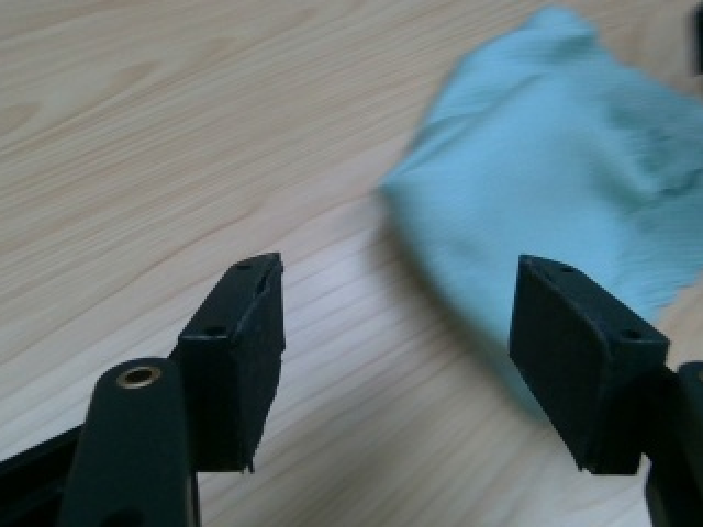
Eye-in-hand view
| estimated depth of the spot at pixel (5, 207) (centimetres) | 16.2 |
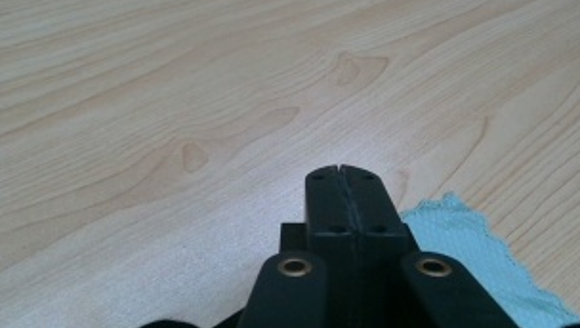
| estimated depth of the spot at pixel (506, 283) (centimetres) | 17.0 |
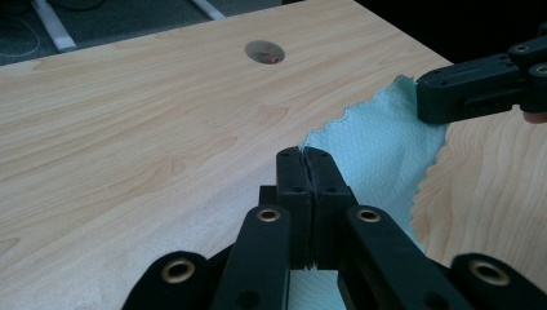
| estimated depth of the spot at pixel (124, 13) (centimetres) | 141.3 |
